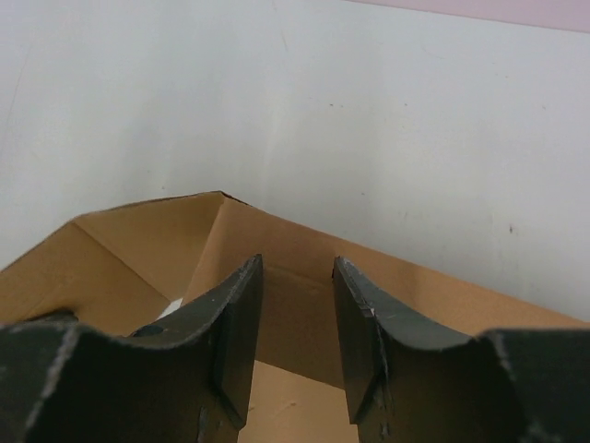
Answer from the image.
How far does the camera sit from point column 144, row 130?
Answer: about 35.1 cm
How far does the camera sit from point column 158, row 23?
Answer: about 37.5 cm
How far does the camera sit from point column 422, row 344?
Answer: about 6.2 cm
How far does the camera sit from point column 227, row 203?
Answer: about 16.0 cm
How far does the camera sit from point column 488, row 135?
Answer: about 37.0 cm
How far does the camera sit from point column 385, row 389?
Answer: about 6.0 cm
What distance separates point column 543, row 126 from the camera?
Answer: about 37.5 cm
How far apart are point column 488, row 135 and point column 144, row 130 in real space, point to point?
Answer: about 34.8 cm
